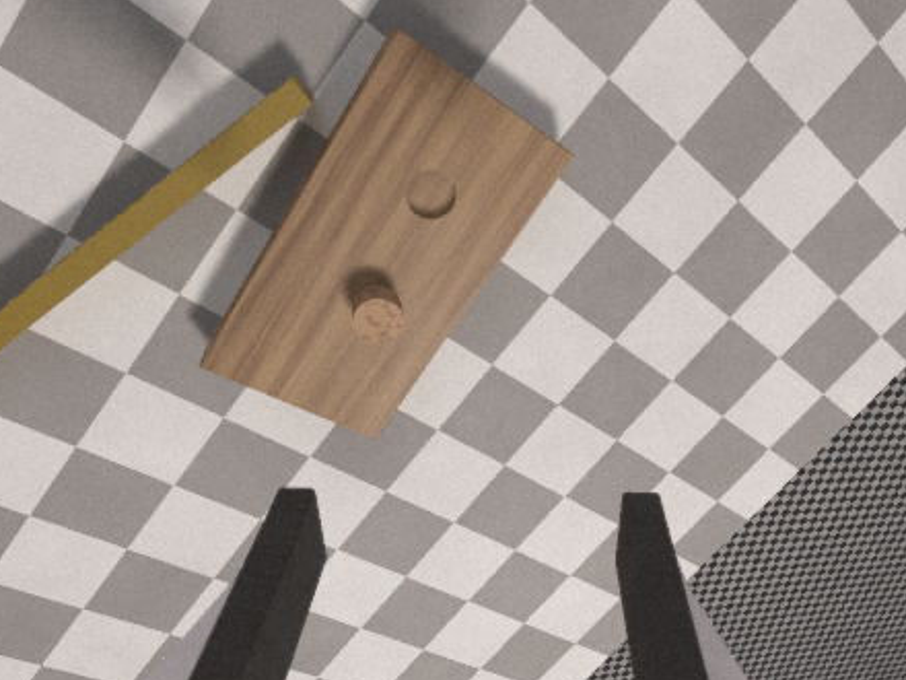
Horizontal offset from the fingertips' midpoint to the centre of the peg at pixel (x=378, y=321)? 0.017 m
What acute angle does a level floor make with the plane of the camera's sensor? 29 degrees
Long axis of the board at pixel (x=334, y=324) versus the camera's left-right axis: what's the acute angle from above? 57 degrees
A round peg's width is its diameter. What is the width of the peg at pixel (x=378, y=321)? 0.016 m
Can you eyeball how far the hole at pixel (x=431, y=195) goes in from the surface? 0.003 m
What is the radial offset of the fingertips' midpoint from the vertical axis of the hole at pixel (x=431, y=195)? 0.045 m
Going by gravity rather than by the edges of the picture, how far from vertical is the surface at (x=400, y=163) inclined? 90 degrees
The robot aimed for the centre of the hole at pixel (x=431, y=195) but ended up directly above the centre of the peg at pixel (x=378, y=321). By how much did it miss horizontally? 0.043 m
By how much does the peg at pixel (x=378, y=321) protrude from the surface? 0.011 m
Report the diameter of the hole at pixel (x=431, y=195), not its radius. 0.016 m
